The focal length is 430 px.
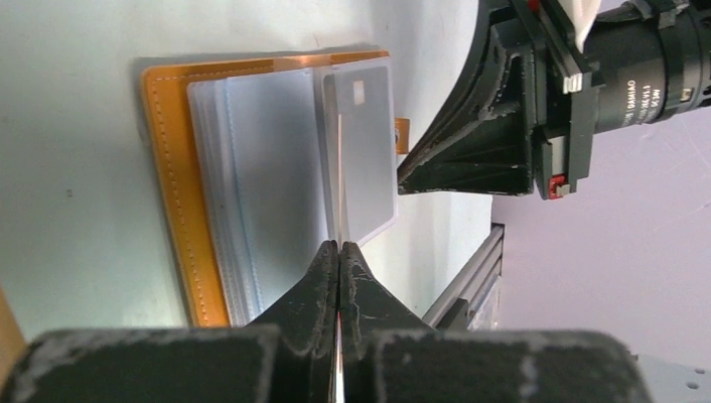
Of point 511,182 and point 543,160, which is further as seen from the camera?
point 511,182

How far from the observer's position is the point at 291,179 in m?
0.175

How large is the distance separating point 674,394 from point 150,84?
13.29 inches

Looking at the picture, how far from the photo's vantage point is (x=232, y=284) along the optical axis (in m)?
0.152

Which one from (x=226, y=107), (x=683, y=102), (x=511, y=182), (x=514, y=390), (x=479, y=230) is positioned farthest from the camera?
(x=479, y=230)

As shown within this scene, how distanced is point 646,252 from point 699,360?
0.498 feet

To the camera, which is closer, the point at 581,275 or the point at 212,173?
the point at 212,173

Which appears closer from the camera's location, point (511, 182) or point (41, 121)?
point (41, 121)

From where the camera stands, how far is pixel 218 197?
0.143 metres

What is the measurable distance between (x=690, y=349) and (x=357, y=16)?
0.607 metres

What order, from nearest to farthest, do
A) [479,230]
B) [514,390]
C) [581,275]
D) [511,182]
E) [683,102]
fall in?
[514,390], [683,102], [511,182], [479,230], [581,275]

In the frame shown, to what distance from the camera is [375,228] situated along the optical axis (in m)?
0.238

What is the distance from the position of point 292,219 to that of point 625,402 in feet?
0.509

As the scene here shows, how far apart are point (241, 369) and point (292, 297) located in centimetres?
6.4

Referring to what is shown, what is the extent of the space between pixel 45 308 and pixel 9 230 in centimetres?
2.2

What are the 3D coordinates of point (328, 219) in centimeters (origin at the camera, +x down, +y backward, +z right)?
(0.8, -20.4, -1.3)

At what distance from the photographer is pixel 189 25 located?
13.7 cm

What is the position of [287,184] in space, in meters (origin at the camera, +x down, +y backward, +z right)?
(-0.007, -0.173, -0.027)

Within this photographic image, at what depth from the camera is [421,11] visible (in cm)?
29.9

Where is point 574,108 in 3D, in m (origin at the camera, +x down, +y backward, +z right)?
(-0.040, -0.186, 0.093)

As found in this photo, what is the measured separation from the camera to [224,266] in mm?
149

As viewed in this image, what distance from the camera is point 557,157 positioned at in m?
0.214

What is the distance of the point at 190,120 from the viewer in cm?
13.5
